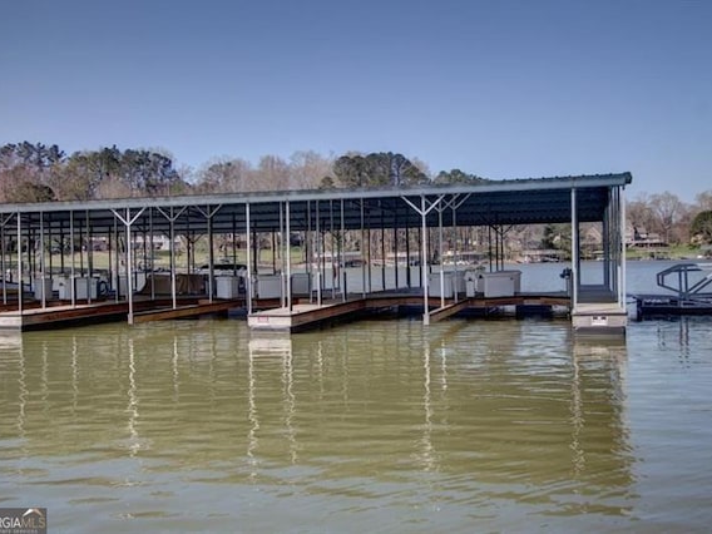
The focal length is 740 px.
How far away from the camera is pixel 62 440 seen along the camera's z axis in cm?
726

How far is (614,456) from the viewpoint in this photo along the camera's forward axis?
6.23 m

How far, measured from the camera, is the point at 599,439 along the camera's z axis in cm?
682

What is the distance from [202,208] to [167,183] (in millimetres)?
50964

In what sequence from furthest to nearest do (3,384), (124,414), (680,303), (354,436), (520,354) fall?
1. (680,303)
2. (520,354)
3. (3,384)
4. (124,414)
5. (354,436)

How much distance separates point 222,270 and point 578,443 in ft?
107

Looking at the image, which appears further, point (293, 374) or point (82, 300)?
point (82, 300)

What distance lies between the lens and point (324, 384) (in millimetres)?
10119

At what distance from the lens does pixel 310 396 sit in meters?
9.22

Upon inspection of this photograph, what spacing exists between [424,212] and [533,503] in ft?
37.0

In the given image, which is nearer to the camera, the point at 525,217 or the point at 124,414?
the point at 124,414

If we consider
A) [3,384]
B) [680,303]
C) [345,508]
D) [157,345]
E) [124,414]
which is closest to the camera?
[345,508]

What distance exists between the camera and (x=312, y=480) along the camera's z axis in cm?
578

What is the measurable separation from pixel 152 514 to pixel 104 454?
1.78 m

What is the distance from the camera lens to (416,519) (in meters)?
4.90

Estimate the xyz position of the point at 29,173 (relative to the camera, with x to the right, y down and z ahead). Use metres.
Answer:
(-28.28, -8.09, 64.91)

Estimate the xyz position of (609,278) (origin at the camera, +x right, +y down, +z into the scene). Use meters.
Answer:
(7.51, 0.35, 21.85)

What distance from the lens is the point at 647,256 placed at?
73.8m

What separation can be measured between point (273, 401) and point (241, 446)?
2.10m

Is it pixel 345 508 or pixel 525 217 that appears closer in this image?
pixel 345 508

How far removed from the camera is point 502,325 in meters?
17.9

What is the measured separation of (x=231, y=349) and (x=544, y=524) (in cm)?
1004

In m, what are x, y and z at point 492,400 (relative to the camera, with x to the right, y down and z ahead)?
(1.60, 1.57, 8.71)
